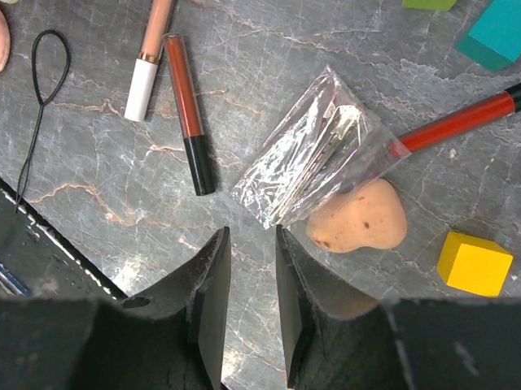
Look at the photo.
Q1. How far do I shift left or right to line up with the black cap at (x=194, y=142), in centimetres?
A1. Probably 3.8 centimetres to the left.

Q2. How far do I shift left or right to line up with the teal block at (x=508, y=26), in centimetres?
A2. Probably 11.8 centimetres to the right.

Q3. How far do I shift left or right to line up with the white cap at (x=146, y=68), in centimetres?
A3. Probably 6.9 centimetres to the left.

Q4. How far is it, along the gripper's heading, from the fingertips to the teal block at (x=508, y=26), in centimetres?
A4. About 8.1 centimetres, forward only.

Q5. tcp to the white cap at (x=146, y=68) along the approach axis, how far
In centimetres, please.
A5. About 12.4 centimetres.

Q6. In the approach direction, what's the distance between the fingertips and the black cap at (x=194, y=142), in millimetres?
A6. It's 87 millimetres.

